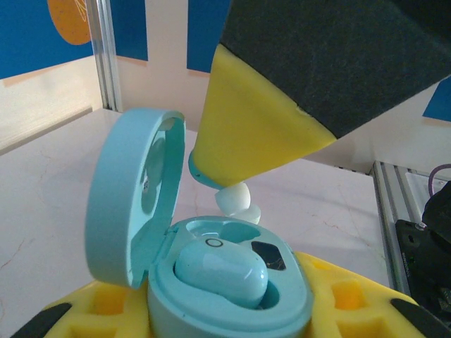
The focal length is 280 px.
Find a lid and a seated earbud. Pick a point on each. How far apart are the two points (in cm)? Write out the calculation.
Lid: at (132, 200), depth: about 4.4 cm
Seated earbud: at (216, 265), depth: about 5.9 cm
Gap in the image plane: about 2.0 cm
Depth gap = 5.9 - 4.4 = 1.5 cm
Total distance = sqrt(gap in the image plane^2 + depth gap^2) = sqrt(2.0^2 + 1.5^2) = 2.5 cm
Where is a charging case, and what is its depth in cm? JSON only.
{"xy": [132, 167], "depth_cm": 4.5}
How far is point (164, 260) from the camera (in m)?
0.07
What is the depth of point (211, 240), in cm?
6.7
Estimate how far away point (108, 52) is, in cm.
72.4
